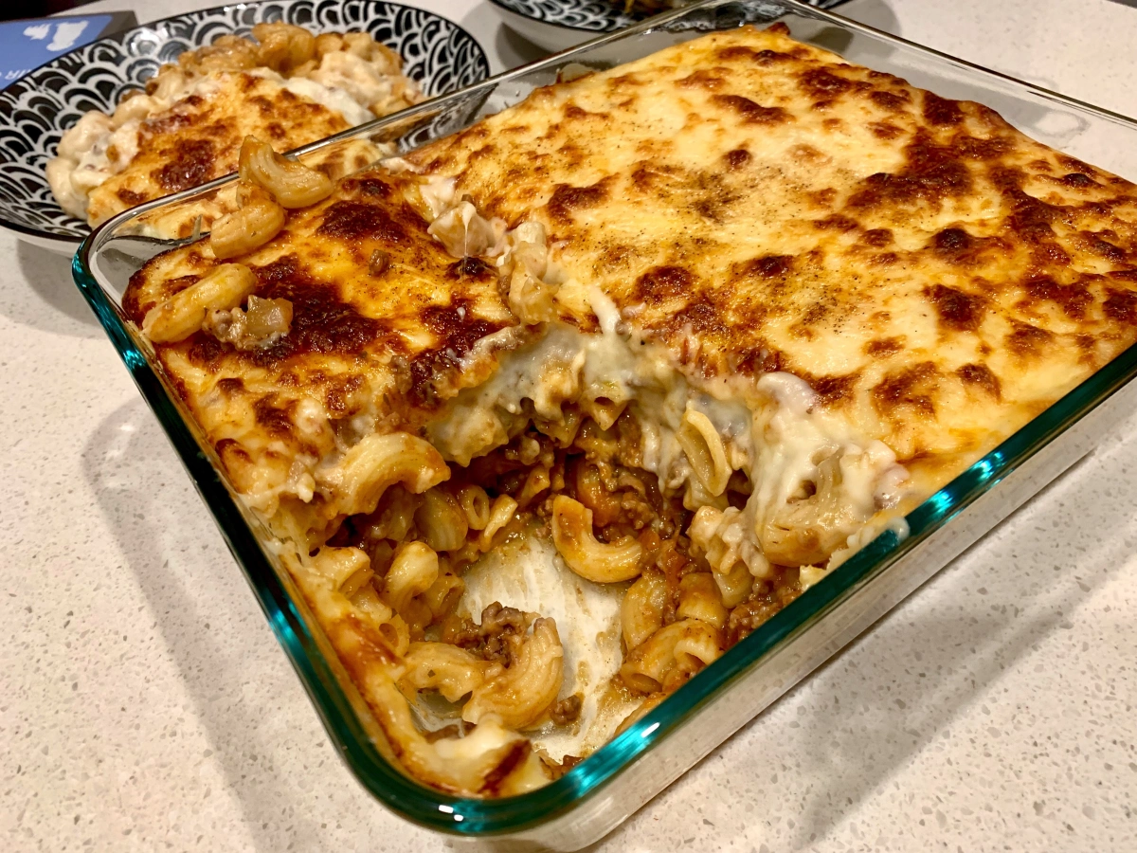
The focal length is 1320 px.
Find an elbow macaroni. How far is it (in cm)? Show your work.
Pixel: (198, 302)
Edge pixels: (146, 335), (251, 271)
Apparent span = √((251 − 146)² + (335 − 271)²) = 123 px
Real span ≈ 3.9 cm
Distance from the camera = focal length × real span ÷ apparent span = 1320 × 3.9 ÷ 123 = 41.9 cm
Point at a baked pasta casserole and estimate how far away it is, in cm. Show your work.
Pixel: (224, 112)
Edge pixels: (50, 180), (398, 57)
Apparent span = √((398 − 50)² + (180 − 57)²) = 369 px
Real span ≈ 16.5 cm
Distance from the camera = focal length × real span ÷ apparent span = 1320 × 16.5 ÷ 369 = 59.0 cm
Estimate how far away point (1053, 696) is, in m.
0.412
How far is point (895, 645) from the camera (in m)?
0.428
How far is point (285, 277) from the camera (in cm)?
43.9
